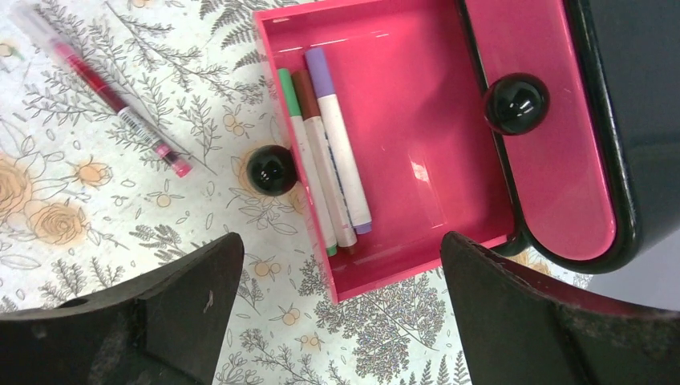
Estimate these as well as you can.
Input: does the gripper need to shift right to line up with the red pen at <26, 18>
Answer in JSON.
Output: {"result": false}
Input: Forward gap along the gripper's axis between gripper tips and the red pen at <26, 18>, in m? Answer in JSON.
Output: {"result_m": 0.149}
